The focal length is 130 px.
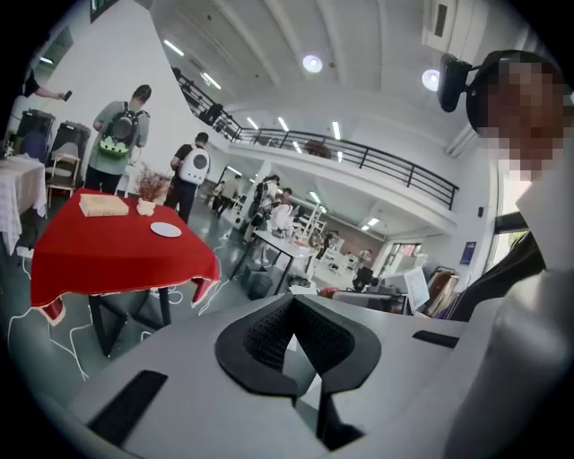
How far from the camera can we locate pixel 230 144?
15.155 feet

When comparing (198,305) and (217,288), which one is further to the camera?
(217,288)

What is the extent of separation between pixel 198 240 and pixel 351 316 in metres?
0.785

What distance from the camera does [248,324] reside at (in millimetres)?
63

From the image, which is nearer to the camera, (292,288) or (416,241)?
(292,288)

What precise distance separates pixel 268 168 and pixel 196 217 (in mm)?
2597

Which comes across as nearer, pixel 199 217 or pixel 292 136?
pixel 199 217

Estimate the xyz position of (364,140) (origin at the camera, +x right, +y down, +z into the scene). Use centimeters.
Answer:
(210.9, -254.6, 317.0)

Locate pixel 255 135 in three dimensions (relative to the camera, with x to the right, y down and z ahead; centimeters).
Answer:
(-133.9, -356.5, 446.5)

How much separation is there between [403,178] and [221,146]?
19.802 ft

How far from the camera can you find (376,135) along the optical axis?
9.981ft

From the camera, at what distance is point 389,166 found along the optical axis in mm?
2869

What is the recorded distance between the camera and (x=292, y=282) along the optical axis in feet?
7.239

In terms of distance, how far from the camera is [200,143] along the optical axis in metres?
1.465

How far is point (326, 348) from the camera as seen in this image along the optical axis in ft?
0.212

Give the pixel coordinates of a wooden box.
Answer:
(103, 205)

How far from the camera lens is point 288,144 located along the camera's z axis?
406.8 centimetres

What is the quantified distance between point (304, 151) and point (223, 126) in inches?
133.08
